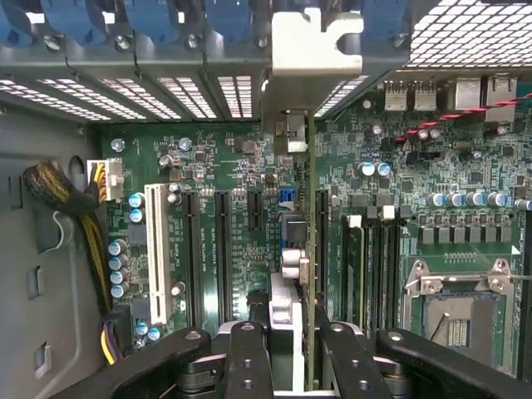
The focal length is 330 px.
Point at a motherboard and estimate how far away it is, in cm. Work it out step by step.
Location: (412, 226)
Endpoints: (107, 210), (524, 239)
Span in pixels = √((524 - 107)² + (239 - 210)²) = 418 px
Physical span ≈ 27.3 cm
Distance = focal length · physical span / span in pixels = 330 · 27.3 / 418 = 21.6 cm
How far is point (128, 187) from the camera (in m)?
0.205
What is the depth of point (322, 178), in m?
0.208
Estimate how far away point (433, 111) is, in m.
0.199
